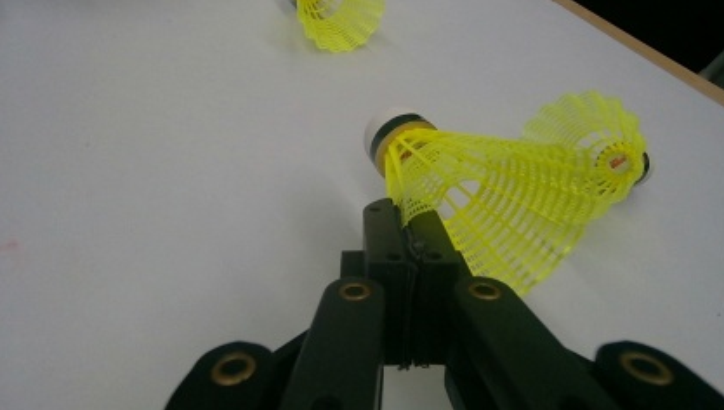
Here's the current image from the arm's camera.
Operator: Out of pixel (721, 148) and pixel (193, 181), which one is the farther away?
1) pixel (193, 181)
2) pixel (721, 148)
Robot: 2)
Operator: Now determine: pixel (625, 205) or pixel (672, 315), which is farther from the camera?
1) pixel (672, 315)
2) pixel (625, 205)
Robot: 2)
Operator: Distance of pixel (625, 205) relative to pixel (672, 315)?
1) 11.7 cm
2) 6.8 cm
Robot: 2)
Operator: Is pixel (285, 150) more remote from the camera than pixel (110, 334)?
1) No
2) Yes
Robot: 2)
